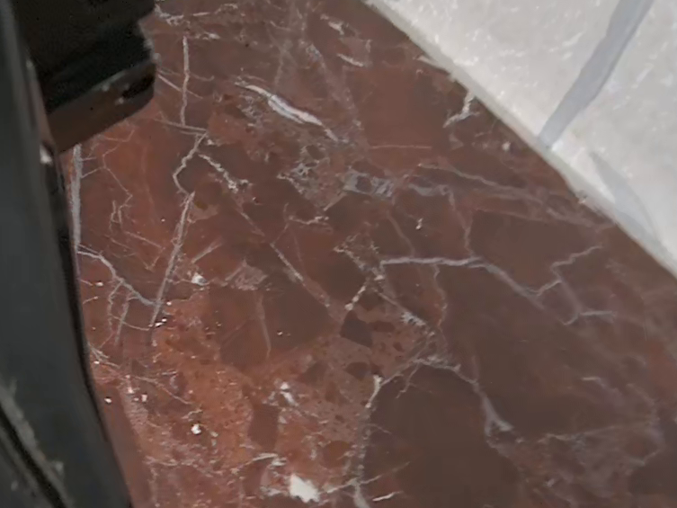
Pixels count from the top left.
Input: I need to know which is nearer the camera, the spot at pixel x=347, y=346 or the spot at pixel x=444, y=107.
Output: The spot at pixel x=347, y=346
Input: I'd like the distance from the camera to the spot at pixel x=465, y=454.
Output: 453 mm
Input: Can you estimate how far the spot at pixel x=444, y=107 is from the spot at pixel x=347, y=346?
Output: 306 mm
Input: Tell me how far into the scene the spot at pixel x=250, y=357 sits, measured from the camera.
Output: 452 mm
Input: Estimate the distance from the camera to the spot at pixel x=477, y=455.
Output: 455 mm
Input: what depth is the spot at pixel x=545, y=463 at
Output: 467 mm
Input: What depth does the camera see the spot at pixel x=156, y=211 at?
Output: 517 mm
